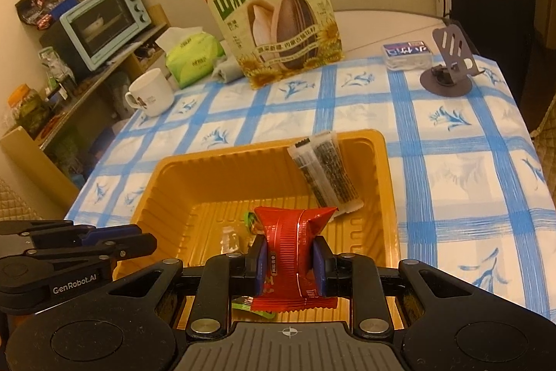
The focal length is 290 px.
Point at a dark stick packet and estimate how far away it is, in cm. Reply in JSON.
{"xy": [324, 172], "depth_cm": 27.7}
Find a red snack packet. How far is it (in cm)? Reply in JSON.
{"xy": [294, 254], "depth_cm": 13.4}
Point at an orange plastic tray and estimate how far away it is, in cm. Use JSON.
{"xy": [251, 149], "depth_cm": 31.0}
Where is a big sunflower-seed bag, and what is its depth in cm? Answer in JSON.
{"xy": [278, 19], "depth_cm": 43.7}
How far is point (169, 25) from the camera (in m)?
1.232
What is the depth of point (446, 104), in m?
0.365
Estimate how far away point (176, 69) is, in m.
0.607
